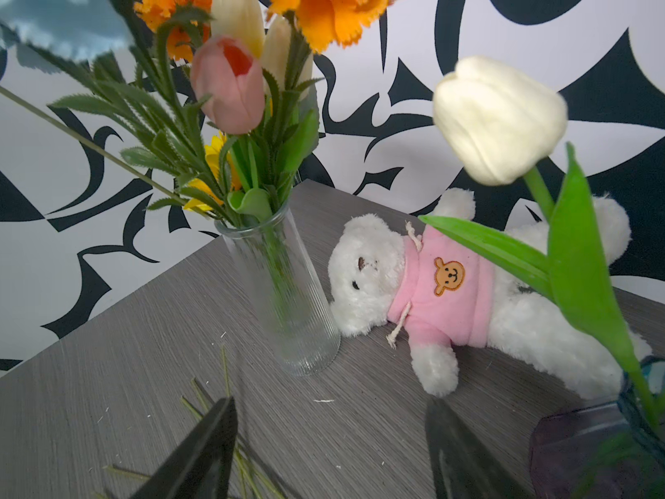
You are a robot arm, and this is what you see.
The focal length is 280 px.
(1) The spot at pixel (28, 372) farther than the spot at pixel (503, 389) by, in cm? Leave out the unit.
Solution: 17
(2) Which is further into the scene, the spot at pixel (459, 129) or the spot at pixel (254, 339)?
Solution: spot at pixel (254, 339)
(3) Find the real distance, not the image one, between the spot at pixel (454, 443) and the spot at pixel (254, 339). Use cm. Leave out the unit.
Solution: 36
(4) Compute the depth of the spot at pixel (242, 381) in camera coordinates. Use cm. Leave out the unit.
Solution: 35
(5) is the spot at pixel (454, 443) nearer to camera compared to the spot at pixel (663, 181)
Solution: yes
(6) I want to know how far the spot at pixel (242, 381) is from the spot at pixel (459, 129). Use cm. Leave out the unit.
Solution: 36
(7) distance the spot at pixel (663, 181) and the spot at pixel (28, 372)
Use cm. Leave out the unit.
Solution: 86
